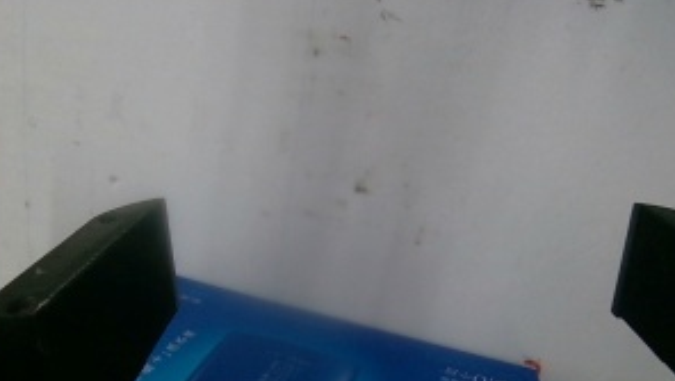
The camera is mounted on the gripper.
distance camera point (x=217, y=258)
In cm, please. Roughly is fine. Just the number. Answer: 30
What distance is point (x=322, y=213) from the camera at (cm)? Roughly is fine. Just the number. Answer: 28
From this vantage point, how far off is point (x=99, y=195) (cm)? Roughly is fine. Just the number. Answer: 31
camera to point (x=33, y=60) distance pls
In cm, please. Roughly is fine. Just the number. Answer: 30
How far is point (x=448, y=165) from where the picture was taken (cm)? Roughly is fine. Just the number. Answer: 26
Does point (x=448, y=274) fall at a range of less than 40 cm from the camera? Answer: Yes.
